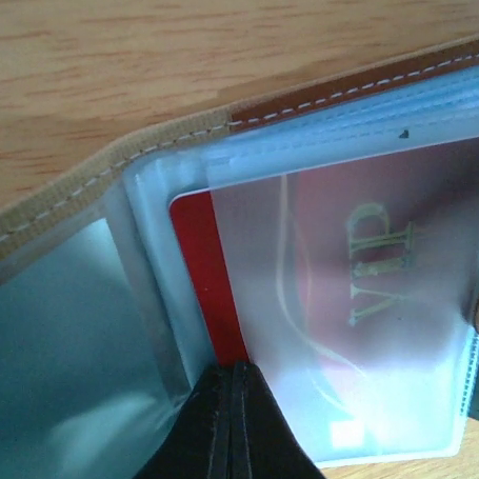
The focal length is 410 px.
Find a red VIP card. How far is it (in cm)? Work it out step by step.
Pixel: (344, 260)
Edges: (201, 307), (478, 250)
Size in pixels = sqrt((478 - 201)**2 + (307 - 250)**2) = 283 px
True size ~ 5.4 cm
Distance = focal length * true size / size in pixels = 410 * 5.4 / 283 = 7.8 cm
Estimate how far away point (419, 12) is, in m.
0.070
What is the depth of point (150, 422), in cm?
9.4
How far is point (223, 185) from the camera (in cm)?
6.6
